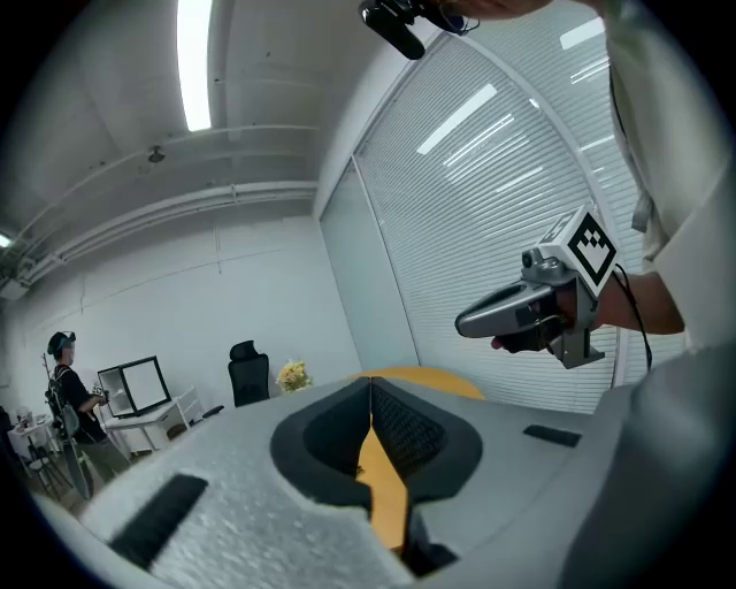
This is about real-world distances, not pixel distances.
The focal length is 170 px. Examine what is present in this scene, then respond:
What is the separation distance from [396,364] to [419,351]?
0.353 meters

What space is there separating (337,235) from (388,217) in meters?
0.845

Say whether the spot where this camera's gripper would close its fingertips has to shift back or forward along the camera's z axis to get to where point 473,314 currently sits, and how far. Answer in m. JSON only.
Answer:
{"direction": "forward", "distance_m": 0.052}

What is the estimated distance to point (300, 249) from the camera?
221.4 cm

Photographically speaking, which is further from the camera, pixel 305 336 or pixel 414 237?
pixel 305 336

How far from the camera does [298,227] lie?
225.2cm

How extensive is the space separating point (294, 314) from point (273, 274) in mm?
580

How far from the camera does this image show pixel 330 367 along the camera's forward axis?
6.996 feet

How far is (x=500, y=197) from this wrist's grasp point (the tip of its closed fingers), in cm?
81.0

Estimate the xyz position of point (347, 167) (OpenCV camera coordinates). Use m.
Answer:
(-0.176, -1.105, 1.307)

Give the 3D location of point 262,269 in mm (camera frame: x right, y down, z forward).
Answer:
(-1317, -304, 1963)

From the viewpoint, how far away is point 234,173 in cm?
169.6

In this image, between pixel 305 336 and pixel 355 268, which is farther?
pixel 305 336

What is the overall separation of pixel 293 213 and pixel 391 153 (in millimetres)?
1842

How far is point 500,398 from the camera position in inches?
26.98

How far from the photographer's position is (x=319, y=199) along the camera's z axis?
197.9cm

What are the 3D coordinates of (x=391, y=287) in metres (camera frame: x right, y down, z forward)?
(0.168, -0.051, 1.232)

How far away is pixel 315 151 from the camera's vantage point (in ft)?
5.743

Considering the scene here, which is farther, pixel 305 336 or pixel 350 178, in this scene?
pixel 305 336

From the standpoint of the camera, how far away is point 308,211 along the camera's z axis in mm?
2365

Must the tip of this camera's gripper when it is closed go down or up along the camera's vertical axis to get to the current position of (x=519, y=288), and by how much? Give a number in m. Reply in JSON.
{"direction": "up", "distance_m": 0.060}

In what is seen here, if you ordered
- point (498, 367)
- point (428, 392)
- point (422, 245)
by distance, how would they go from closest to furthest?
point (428, 392), point (498, 367), point (422, 245)

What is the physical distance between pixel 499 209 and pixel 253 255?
2.415 metres

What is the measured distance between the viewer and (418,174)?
81.8 cm

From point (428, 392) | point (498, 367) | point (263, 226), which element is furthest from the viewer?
point (263, 226)

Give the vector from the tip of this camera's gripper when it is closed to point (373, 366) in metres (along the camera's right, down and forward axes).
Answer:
(0.047, 0.733, 1.684)

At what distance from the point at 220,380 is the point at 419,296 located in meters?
2.304
